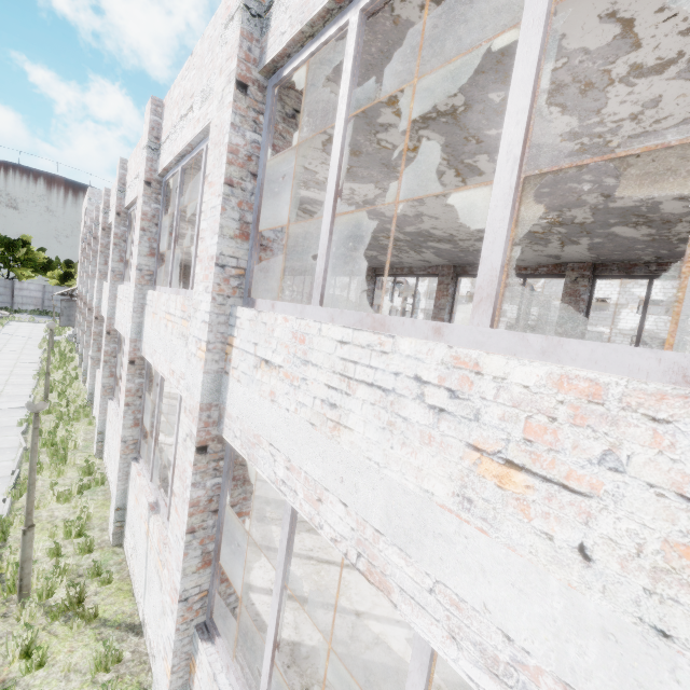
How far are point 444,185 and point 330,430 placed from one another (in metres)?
5.36

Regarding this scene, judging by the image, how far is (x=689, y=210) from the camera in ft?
18.2

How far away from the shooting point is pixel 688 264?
836 centimetres

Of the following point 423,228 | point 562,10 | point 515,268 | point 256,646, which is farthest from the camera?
point 515,268

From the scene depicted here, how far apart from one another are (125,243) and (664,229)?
1313 centimetres

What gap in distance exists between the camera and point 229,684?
10.6 ft

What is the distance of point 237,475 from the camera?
150 inches

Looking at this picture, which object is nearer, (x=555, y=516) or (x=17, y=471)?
(x=555, y=516)

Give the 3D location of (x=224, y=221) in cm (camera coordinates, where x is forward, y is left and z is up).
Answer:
(329, 115, 118)

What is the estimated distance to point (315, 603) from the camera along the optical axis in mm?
5105

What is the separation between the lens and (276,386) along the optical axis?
2.66 m

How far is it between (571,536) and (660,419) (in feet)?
1.52

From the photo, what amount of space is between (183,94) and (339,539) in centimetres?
656

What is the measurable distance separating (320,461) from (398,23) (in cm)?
351

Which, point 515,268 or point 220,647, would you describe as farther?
point 515,268

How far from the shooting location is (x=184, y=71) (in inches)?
213

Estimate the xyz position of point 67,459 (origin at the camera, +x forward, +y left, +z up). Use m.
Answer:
(10.05, 8.08, -3.34)

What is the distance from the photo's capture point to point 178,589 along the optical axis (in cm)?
362

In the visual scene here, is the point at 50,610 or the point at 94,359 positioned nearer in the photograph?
the point at 50,610

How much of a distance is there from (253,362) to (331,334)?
110 cm

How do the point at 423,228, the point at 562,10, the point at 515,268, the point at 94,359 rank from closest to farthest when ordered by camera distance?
the point at 562,10
the point at 423,228
the point at 515,268
the point at 94,359

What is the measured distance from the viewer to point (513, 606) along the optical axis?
125 cm

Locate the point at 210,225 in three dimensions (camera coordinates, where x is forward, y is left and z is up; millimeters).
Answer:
(3445, 1340, 1190)
